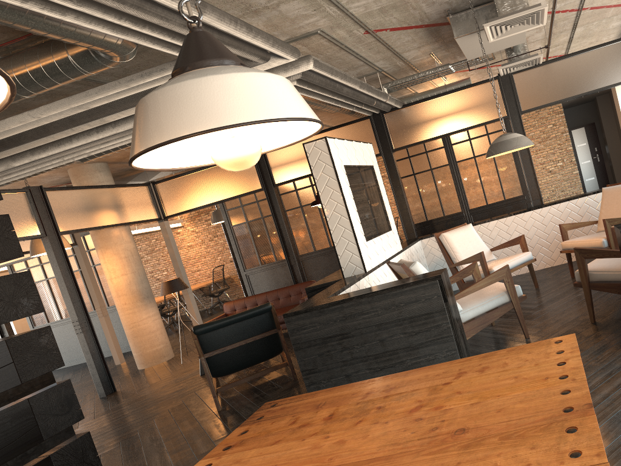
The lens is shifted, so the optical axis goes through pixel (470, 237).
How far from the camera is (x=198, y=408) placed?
4786mm

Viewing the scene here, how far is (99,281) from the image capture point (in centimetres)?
964

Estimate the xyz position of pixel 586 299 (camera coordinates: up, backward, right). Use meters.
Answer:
(-0.50, -4.10, 0.94)

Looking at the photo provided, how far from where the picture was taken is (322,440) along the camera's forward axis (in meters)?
1.39

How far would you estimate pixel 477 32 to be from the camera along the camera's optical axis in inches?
193

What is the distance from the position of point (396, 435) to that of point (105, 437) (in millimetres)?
4849

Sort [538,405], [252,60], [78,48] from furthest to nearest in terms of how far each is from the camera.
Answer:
[252,60]
[78,48]
[538,405]

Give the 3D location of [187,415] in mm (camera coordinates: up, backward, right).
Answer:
(-1641, -4672, -2620)

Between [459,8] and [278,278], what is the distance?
610cm

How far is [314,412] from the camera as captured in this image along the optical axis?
1612 mm

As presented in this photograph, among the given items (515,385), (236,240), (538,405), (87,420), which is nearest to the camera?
(538,405)

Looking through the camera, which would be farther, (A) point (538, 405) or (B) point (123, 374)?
(B) point (123, 374)

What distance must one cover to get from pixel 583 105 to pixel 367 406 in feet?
45.2

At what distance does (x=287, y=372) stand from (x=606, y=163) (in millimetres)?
11341

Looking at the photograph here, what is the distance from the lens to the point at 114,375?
765 centimetres

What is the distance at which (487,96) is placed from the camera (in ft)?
23.9

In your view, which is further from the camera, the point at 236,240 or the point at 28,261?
the point at 28,261

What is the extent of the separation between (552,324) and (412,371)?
2.78 metres

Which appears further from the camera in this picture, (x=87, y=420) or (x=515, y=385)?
(x=87, y=420)

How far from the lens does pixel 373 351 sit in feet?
11.5

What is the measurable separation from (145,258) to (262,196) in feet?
22.7

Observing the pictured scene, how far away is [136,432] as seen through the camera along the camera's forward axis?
457 cm

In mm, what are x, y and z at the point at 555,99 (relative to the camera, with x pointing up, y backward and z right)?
(1976, -7180, 1199)
